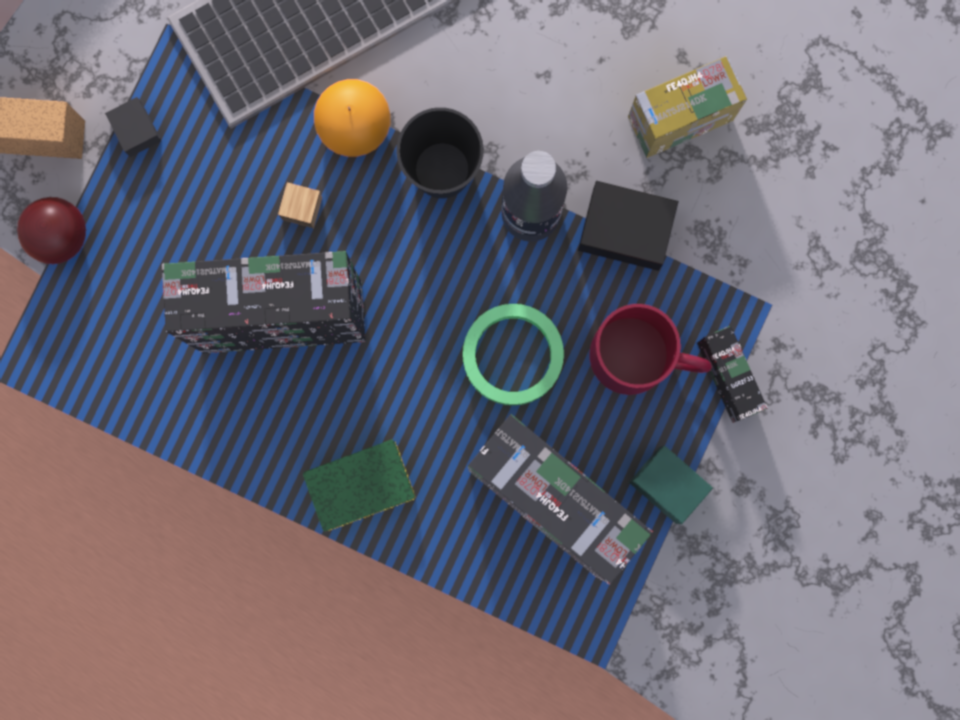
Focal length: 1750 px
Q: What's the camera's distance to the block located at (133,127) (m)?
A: roughly 1.75 m
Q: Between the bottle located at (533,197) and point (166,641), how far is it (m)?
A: roughly 1.04 m
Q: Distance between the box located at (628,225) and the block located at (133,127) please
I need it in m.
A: roughly 0.50 m
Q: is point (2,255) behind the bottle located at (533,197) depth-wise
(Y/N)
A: Y
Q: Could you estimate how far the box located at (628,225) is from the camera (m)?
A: roughly 1.72 m
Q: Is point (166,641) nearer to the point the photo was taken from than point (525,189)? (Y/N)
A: N
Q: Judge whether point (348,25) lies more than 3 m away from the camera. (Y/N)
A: N
